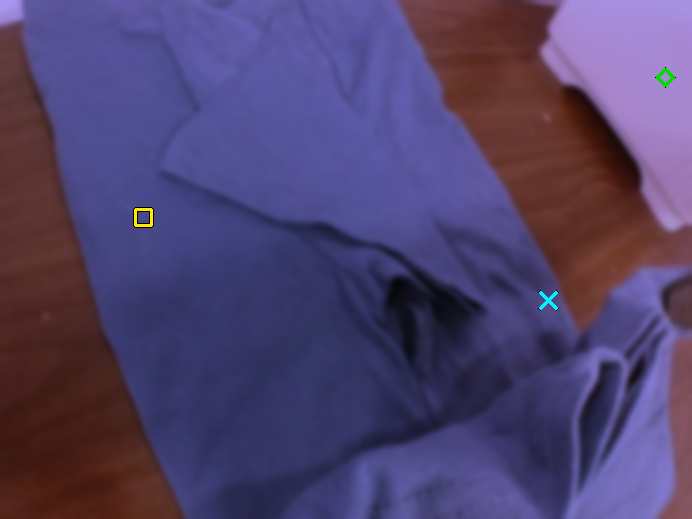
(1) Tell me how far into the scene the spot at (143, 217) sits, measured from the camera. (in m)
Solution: Around 0.208 meters.
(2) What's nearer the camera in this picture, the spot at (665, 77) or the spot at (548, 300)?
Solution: The spot at (548, 300).
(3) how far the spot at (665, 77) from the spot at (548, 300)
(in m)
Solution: Around 0.229 meters.
